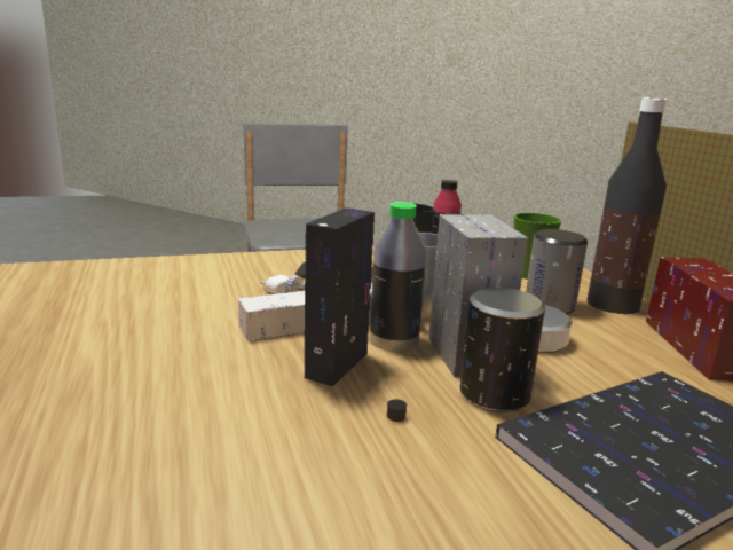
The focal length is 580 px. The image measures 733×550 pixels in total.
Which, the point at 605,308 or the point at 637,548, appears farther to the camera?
the point at 605,308

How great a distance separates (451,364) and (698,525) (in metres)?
0.284

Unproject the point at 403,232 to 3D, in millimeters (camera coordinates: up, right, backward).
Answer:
(49, 43, -667)

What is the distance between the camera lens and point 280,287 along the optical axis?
85.3cm

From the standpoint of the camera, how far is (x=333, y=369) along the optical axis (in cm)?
61.1

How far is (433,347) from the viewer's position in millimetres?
717

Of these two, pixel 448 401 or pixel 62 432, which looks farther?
pixel 448 401

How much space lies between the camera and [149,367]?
2.096 feet

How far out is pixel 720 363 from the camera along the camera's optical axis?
66.2 cm

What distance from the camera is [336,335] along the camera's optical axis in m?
0.600

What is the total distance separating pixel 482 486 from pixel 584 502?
0.260 feet

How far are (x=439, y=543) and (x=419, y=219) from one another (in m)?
0.654

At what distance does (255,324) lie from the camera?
70.8 cm

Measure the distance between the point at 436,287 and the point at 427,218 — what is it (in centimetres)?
32.6

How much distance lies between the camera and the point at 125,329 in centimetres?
72.6

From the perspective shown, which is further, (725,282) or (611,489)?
(725,282)

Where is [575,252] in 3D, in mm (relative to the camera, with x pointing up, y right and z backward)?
(31, 289, -802)
